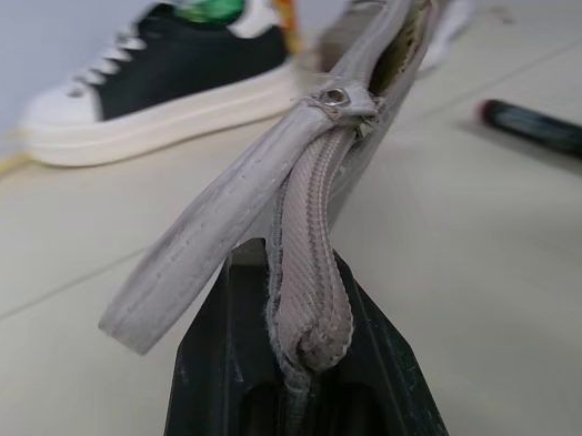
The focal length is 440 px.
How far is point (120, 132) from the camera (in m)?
0.363
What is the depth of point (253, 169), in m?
0.077
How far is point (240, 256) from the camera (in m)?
0.077
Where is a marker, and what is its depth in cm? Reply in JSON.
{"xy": [538, 130], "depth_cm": 26.6}
